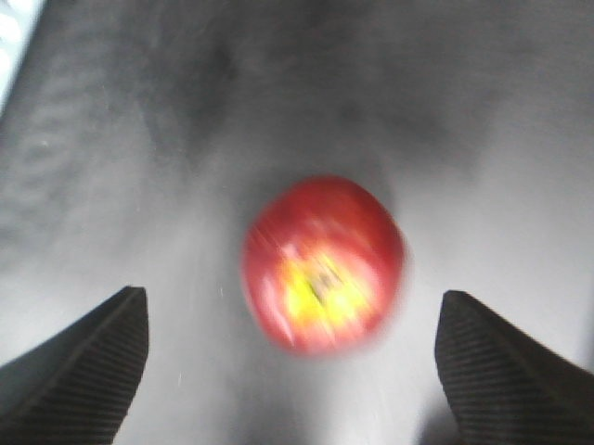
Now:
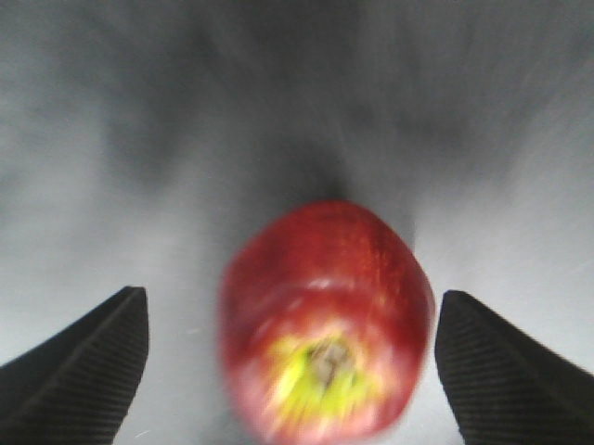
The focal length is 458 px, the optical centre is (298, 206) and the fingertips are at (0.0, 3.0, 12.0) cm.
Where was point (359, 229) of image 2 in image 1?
[342, 189]
